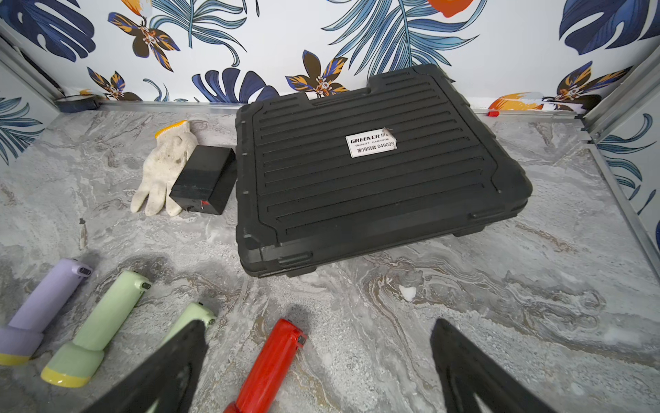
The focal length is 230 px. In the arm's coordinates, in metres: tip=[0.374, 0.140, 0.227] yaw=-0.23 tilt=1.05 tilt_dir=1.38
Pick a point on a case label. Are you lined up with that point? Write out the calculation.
Case label: pixel (370, 142)
Spot straight below the gripper: (333, 356)
Gap right in the image ≈ 0.059 m
Gap up in the image ≈ 0.238 m
Image right, in the arm's axes = (cos(yaw), sin(yaw)) = (cos(-0.23), sin(-0.23)) = (0.974, -0.228)
Image up, in the arm's axes = (-sin(yaw), cos(yaw)) = (0.228, 0.974)
Move = gap right × image right + gap up × image up = 0.059 × (0.974, -0.228) + 0.238 × (0.228, 0.974) = (0.112, 0.218) m
New position = tip + move = (0.374, 0.140) + (0.112, 0.218) = (0.486, 0.358) m
Length of the move = √(0.112² + 0.218²) = 0.245 m
Lined up (within 0.02 m)? 0.245 ≥ 0.02, so no
